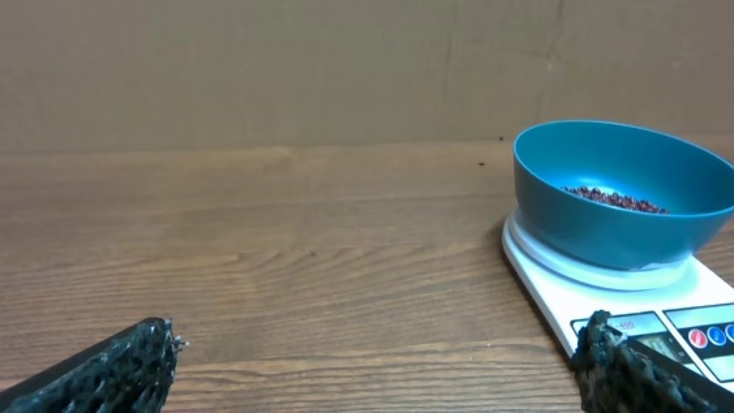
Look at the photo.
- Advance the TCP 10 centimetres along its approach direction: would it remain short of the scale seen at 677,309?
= Yep
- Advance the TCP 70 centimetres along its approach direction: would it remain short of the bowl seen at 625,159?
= Nope
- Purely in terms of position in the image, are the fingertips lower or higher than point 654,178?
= Lower
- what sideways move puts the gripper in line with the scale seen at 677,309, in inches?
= 8.5 right
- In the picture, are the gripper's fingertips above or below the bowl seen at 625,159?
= Below
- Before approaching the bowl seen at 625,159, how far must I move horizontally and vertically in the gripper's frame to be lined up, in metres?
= 0.233 right, 0.077 down
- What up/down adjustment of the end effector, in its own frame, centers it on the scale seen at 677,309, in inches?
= 5.5 down
